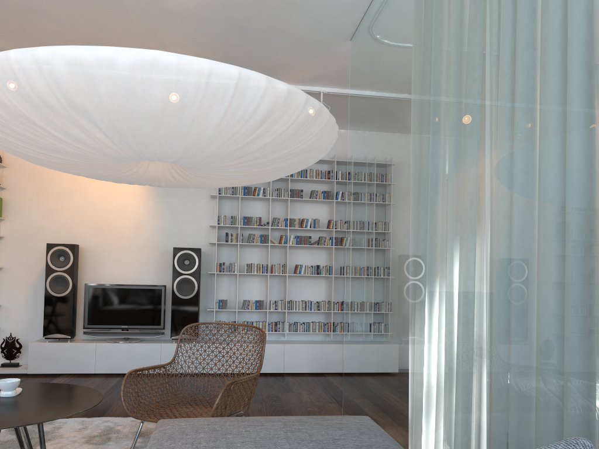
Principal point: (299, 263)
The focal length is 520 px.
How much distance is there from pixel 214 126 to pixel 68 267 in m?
4.20

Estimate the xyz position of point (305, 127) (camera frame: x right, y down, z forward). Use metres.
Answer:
(0.02, -0.47, 1.80)

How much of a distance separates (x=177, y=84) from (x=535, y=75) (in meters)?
1.04

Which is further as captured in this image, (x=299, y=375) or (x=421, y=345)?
(x=299, y=375)

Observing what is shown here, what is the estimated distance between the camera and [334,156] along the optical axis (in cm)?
584

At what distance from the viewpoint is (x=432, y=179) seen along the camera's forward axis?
2.23 metres

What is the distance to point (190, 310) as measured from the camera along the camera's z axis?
5426mm

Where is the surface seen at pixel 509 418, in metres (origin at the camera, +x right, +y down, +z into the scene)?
(0.65, 0.48, 1.59)

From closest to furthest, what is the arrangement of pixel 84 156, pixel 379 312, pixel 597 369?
pixel 597 369
pixel 84 156
pixel 379 312

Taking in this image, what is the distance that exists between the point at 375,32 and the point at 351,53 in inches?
23.5

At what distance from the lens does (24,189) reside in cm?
551

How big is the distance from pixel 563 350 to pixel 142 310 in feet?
15.6

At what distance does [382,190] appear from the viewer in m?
2.92

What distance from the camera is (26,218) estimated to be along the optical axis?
18.1 ft

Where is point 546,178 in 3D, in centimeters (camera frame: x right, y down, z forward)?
(69, -24, 145)

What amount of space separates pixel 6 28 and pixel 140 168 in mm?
2482

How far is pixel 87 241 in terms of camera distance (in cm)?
560

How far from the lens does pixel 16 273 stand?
5.48 meters

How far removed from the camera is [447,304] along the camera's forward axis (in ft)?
6.72

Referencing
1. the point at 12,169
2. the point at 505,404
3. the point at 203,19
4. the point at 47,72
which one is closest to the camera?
the point at 47,72

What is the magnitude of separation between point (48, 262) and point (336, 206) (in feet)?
10.3

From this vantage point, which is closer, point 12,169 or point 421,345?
point 421,345

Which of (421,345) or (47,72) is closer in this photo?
(47,72)
